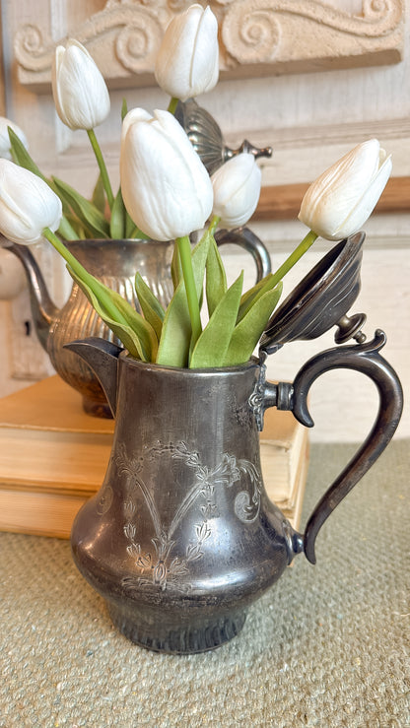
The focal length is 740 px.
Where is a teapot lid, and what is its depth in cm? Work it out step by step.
Location: (321, 299)
Opposite edges: (272, 353), (364, 233)
Size in the image = √((364 - 272)² + (353 - 233)²) = 151 px
Physical size ≈ 7.2 cm
Depth = focal length · physical size / size in the image = 740 · 7.2 / 151 = 35.3 cm
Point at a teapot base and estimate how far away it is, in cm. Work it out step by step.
Location: (174, 631)
Opposite edges: (114, 626), (238, 633)
Size in the image = √((238 - 114)² + (633 - 626)²) = 124 px
Physical size ≈ 6.4 cm
Depth = focal length · physical size / size in the image = 740 · 6.4 / 124 = 38.2 cm
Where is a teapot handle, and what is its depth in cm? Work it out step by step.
Location: (378, 431)
Opposite edges: (313, 562), (378, 329)
Size in the image = √((378 - 313)² + (562 - 329)²) = 242 px
Physical size ≈ 12.3 cm
Depth = focal length · physical size / size in the image = 740 · 12.3 / 242 = 37.6 cm
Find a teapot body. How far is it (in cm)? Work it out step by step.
Location: (183, 510)
Opposite edges: (177, 652), (186, 371)
Size in the image = √((186 - 177)² + (652 - 371)²) = 281 px
Physical size ≈ 13.8 cm
Depth = focal length · physical size / size in the image = 740 · 13.8 / 281 = 36.3 cm
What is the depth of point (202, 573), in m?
0.35
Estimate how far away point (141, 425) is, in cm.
36.9
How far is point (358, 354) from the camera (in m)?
0.37
